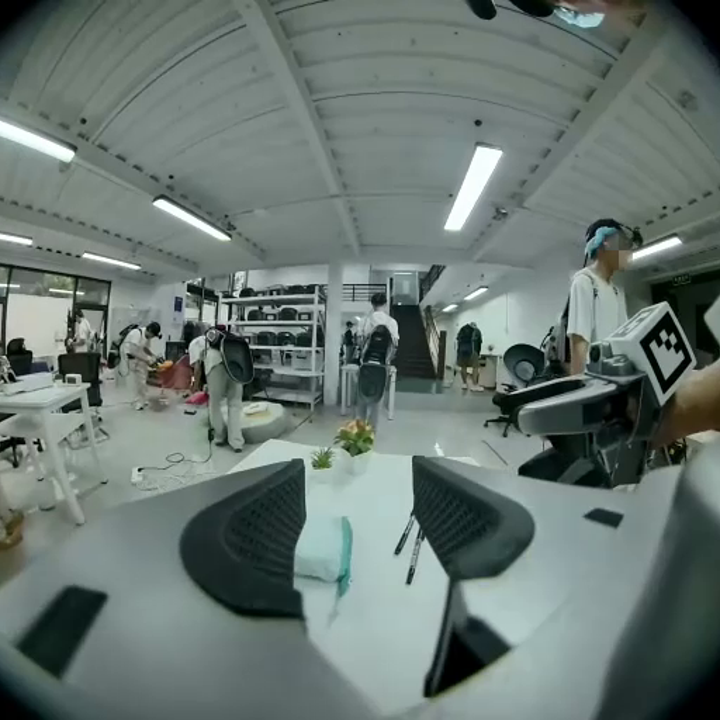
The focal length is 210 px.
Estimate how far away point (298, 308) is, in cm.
344.8
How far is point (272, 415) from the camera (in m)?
2.352
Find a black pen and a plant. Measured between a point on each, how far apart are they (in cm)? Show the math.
Black pen: pixel (418, 540), depth ≈ 31.4 cm
Plant: pixel (356, 436), depth ≈ 53.2 cm
Gap in the image plane ≈ 17.6 cm
Depth gap = 53.2 - 31.4 = 21.8 cm
Straight-line distance = sqrt(gap in the image plane^2 + depth gap^2) = sqrt(17.6^2 + 21.8^2) = 28.0 cm
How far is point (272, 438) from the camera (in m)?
2.175
